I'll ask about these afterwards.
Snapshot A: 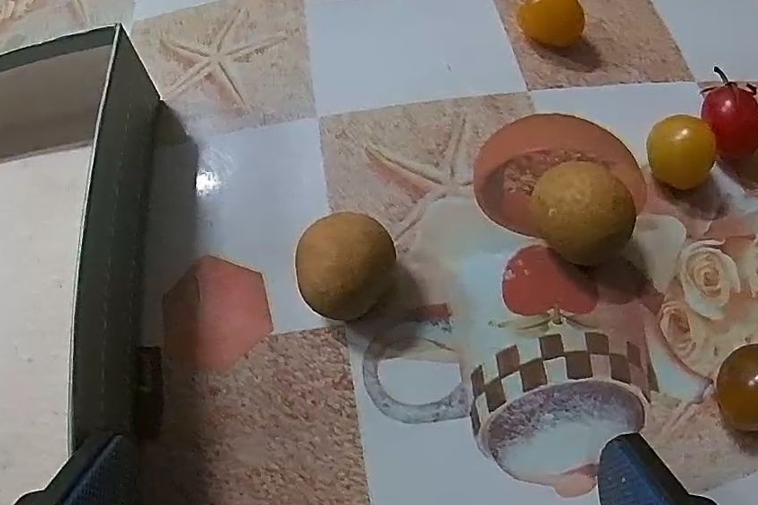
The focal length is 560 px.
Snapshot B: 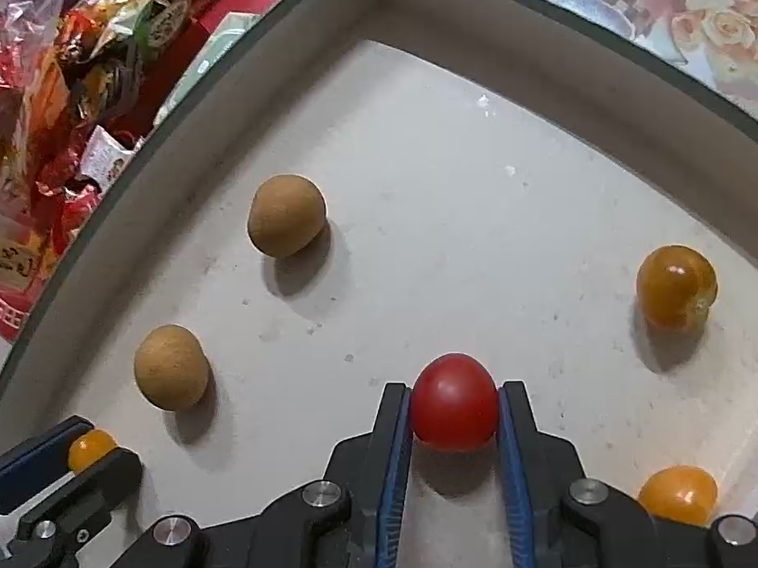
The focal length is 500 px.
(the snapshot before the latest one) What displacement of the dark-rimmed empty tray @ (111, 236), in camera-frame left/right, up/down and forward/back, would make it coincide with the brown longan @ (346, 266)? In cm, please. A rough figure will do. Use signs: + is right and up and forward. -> (6, -1, -1)
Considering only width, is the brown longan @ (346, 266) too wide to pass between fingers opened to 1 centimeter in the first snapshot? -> Yes
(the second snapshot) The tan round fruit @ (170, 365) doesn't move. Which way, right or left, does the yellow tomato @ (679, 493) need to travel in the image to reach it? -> left
